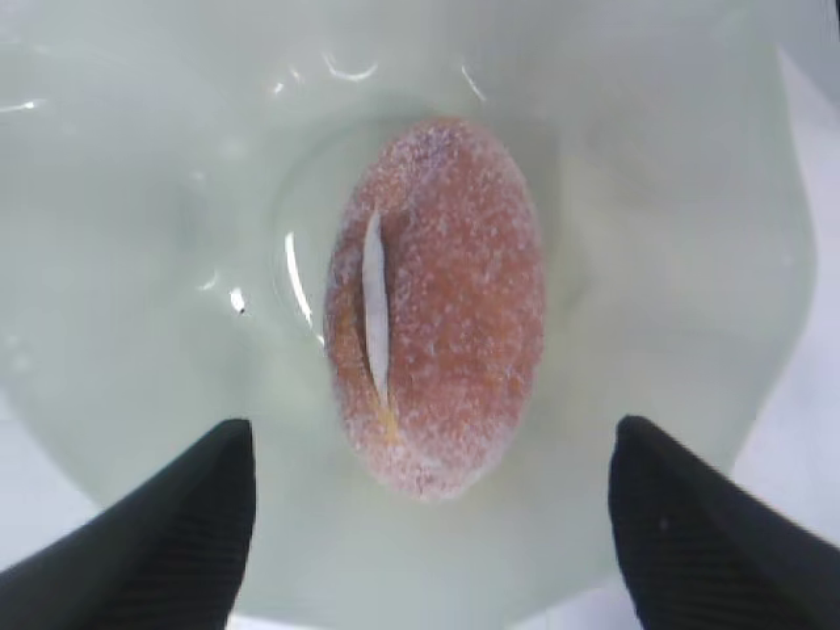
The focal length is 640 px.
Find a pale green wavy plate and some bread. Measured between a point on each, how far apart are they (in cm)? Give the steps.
Pale green wavy plate: pixel (131, 263), depth: about 19.2 cm
Bread: pixel (436, 310), depth: about 16.0 cm
Offset across the image: about 9.0 cm
Depth offset = 19.2 - 16.0 = 3.2 cm
Distance = sqrt(offset across the image^2 + depth offset^2) = sqrt(9.0^2 + 3.2^2) = 9.6 cm
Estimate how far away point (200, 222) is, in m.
0.210
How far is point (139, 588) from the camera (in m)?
0.074
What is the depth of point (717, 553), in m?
0.082
